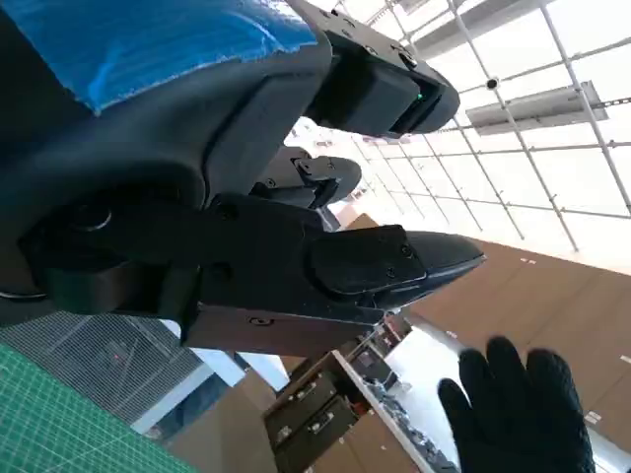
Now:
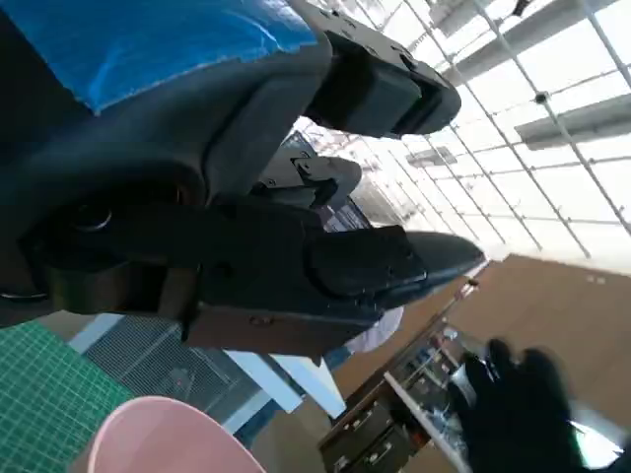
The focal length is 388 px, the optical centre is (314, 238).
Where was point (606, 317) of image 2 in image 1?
[535, 296]
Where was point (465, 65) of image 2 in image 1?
[423, 44]
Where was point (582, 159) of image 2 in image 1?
[524, 146]
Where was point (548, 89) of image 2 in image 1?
[499, 75]
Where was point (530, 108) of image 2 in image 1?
[482, 93]
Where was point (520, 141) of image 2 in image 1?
[469, 125]
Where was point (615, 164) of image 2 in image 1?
[552, 153]
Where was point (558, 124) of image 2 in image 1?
[506, 111]
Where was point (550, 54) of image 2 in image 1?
[503, 41]
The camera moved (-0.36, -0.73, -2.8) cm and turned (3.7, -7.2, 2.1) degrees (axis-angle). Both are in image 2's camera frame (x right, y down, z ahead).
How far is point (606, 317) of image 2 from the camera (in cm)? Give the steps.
In image 1: (535, 296)
Lens distortion: small
Without the rotation = (535, 296) rotated by (-3.7, 7.2, -2.1) degrees = (611, 318)
Parallax in x = 611 − 606 = 5 px, too small to triangulate
Depth ≈ 203.2 cm
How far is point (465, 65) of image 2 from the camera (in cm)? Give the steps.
In image 1: (423, 44)
Lens distortion: small
Without the rotation = (423, 44) rotated by (-3.7, 7.2, -2.1) degrees = (467, 62)
Parallax in y = 62 − 65 = -3 px, too small to triangulate
Depth ≈ 272.2 cm
